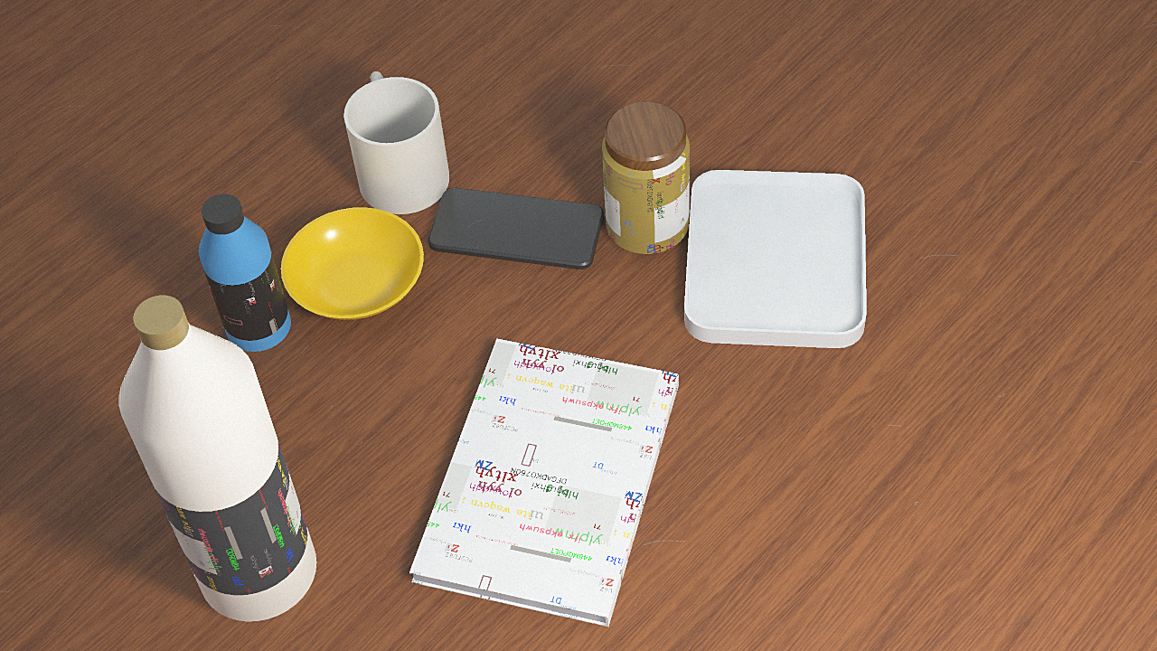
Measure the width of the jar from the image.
about 0.07m
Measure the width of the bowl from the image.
about 0.12m
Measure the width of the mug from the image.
about 0.08m
